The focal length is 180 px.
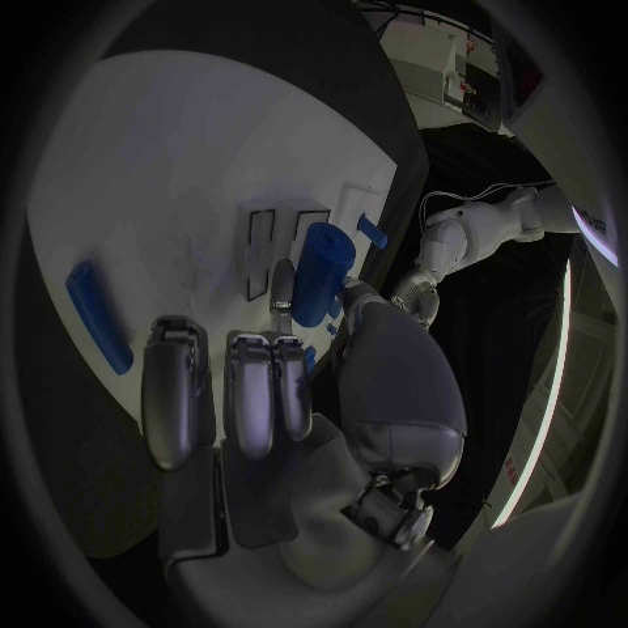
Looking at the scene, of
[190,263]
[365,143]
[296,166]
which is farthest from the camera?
[365,143]

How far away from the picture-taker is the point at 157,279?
0.242 feet

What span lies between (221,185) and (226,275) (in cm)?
5.0

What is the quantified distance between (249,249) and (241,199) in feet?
0.08

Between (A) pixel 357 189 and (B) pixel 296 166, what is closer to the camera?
(B) pixel 296 166

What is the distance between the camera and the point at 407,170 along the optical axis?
278mm

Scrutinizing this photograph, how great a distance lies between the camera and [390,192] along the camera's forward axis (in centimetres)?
26.3

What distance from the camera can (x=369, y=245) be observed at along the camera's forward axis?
30.8cm

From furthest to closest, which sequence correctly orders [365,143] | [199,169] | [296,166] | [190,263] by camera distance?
[365,143] → [296,166] → [190,263] → [199,169]

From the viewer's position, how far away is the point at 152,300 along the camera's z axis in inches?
2.97

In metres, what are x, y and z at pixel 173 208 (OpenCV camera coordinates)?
(-0.067, -0.041, 0.065)

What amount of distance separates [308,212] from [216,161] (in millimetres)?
65

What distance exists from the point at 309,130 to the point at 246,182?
0.185 ft

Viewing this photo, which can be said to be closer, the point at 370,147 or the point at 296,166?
the point at 296,166

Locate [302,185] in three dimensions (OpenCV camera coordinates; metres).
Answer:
(-0.005, -0.079, 0.122)

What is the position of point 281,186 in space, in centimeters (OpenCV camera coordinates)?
(-1.9, -7.1, 10.9)

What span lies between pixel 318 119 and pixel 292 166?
3.7 cm

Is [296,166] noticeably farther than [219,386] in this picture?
No

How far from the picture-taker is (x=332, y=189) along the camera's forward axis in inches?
5.92

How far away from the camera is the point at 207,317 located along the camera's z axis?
115 millimetres

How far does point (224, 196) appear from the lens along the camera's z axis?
0.274ft

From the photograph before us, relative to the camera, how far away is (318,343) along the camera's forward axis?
35.6cm

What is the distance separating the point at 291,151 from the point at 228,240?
0.208ft
